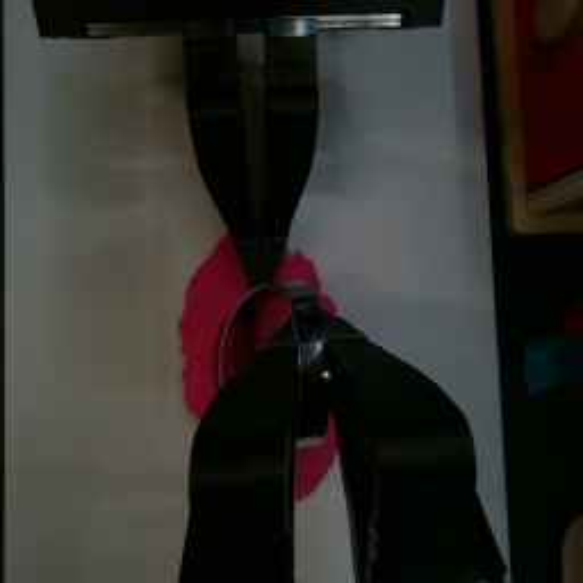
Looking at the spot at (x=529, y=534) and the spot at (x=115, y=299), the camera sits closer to the spot at (x=115, y=299).
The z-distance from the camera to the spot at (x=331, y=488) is twenty-one centimetres.
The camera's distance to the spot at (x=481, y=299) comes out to twenty-two centimetres.
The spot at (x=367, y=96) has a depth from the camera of twenty-two centimetres.
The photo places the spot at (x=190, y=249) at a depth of twenty centimetres.
